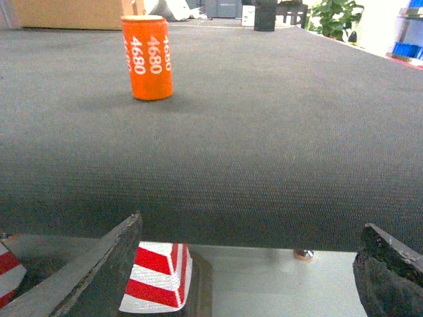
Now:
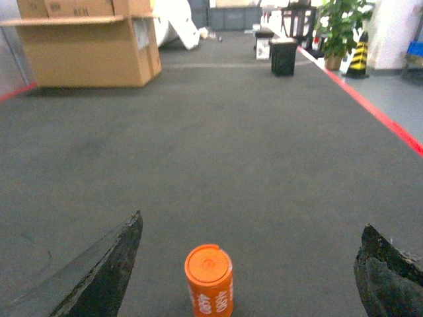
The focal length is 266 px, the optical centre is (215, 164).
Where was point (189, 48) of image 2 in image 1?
[178, 19]
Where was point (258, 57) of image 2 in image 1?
[243, 24]
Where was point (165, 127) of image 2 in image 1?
hidden
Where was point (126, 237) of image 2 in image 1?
on the gripper
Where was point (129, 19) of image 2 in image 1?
out of view
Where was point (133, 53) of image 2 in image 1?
out of view
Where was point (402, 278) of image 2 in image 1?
on the gripper
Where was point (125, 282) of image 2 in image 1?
on the gripper
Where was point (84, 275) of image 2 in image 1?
on the gripper
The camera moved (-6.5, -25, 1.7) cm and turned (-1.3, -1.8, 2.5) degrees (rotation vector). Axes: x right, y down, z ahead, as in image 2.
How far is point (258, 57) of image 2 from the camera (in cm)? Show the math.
Match in image 1: (243, 24)
Lens distortion: small
Corrected for the turn = (243, 24) rotated by (1.3, 1.8, -2.5) degrees = (246, 14)
Disparity in y = 14 − 57 = -43 px
Pixels from centre = 14 − 164 = -150 px
Depth = (focal length × move down − pixels from centre × move ahead) / disparity = (266 × (-25) − (-150) × 1.7) / (-43) = (-6650 − (-255)) / (-43) = -6395 / (-43) = 148.7 cm
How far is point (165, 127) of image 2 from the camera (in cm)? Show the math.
Match in image 1: hidden, so can't triangulate
Estimated depth ≈ 73.4 cm
